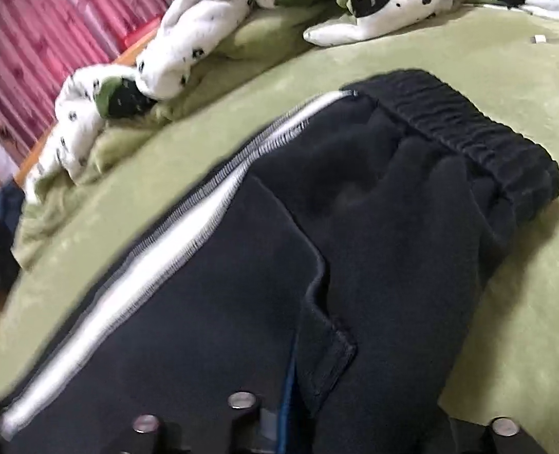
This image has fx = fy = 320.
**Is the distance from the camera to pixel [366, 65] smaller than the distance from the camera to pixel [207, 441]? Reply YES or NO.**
NO

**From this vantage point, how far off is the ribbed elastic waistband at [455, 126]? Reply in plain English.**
132 mm from the camera.

